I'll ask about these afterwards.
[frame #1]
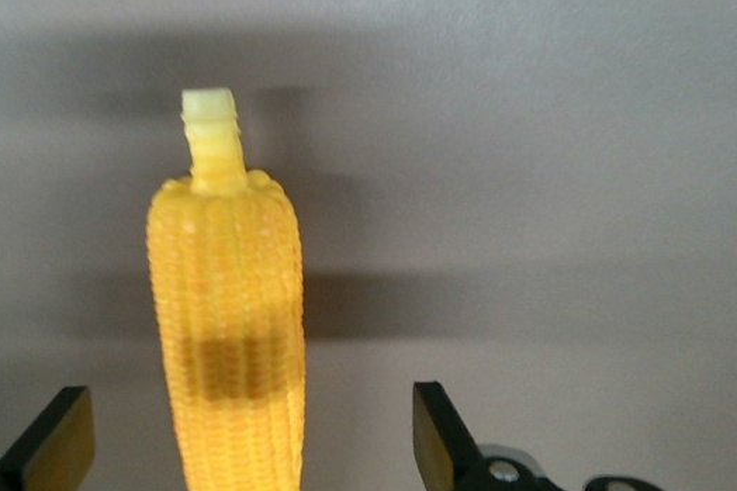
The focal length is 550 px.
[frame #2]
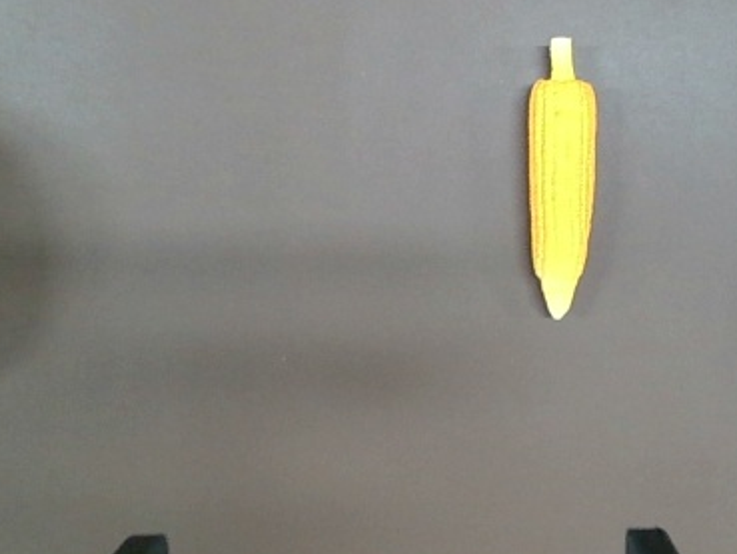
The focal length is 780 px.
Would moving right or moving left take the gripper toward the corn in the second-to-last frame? Left.
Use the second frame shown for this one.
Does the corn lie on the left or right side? Right.
